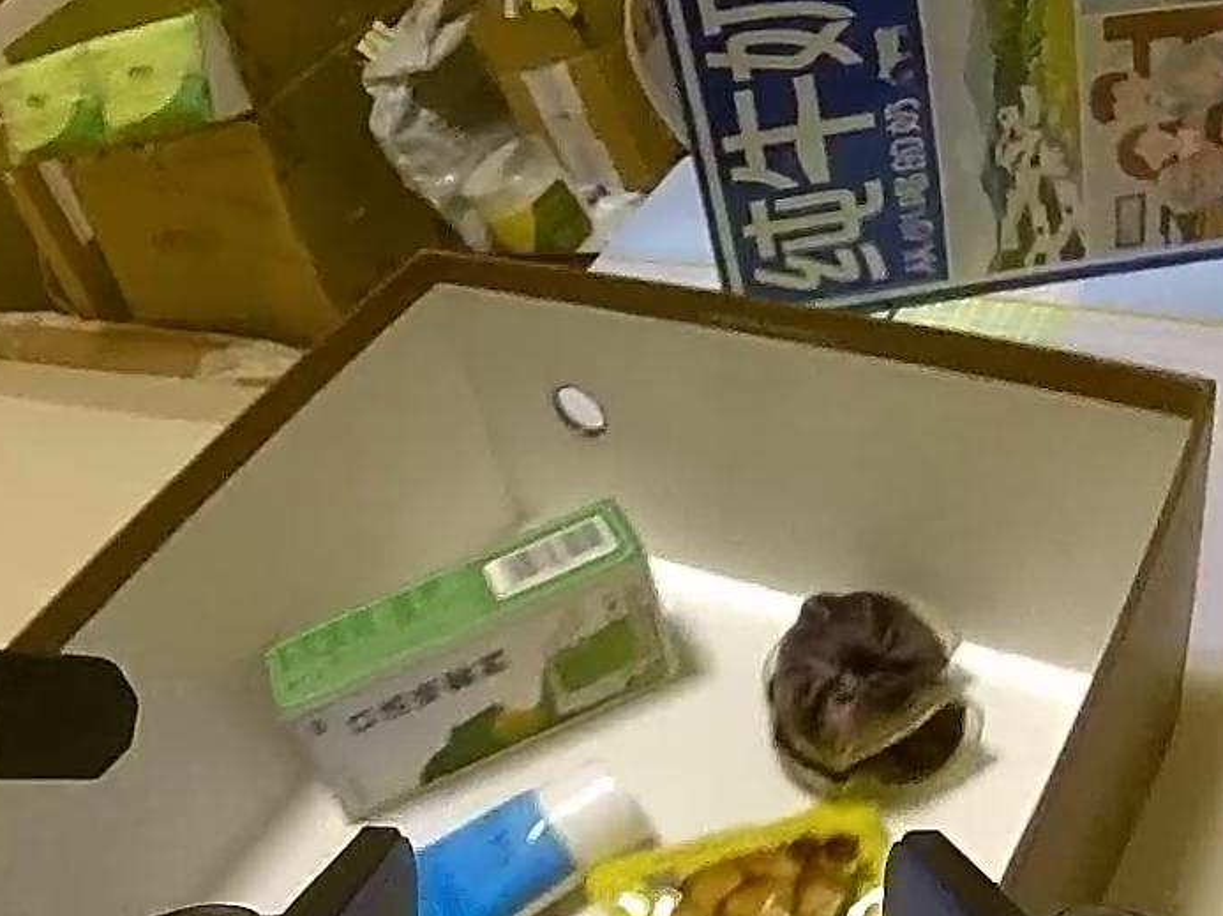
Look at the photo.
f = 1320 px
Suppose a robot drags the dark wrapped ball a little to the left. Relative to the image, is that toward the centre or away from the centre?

toward the centre

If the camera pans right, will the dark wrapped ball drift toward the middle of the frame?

yes

